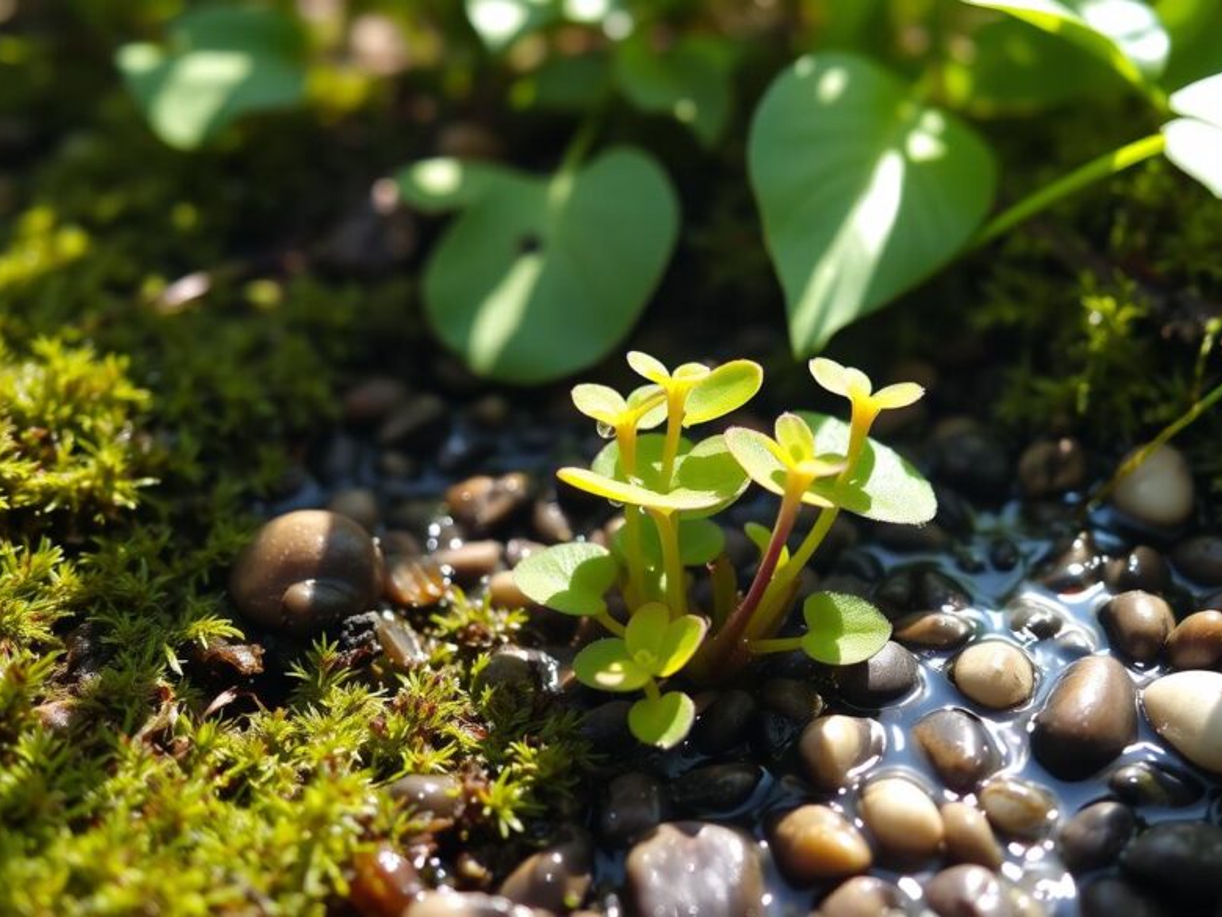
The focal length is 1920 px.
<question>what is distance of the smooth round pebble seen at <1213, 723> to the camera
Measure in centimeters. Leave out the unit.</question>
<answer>25.5</answer>
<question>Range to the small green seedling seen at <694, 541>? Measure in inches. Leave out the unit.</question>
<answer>10.6</answer>
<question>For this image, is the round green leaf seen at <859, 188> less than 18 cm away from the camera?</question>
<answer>no</answer>
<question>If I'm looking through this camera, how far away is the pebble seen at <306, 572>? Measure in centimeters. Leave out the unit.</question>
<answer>27.6</answer>
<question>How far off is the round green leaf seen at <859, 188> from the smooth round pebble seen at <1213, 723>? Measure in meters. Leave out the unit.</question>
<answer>0.099</answer>
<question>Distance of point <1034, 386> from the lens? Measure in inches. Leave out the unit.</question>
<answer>12.1</answer>
